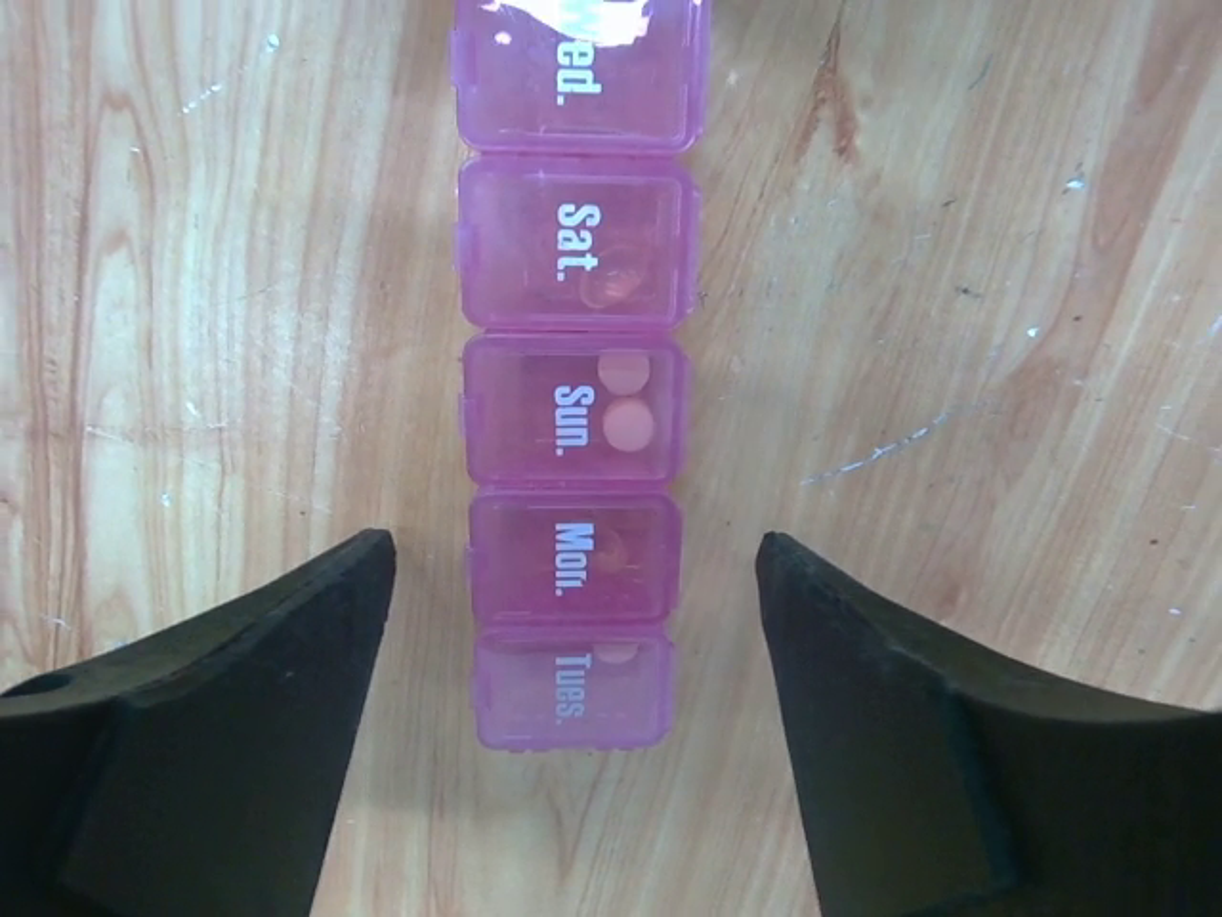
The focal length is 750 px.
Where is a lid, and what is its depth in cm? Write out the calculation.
Position in the image: (592, 77)
Opposite edges: (453, 77), (705, 77)
Size in pixels = 705 - 453 = 252 px
Actual size ≈ 4.0 cm
Distance from the camera = focal length · actual size / size in pixels = 750 · 4.0 / 252 = 11.9 cm
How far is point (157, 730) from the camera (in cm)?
7.4
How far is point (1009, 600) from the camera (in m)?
0.173
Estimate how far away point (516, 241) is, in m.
0.122
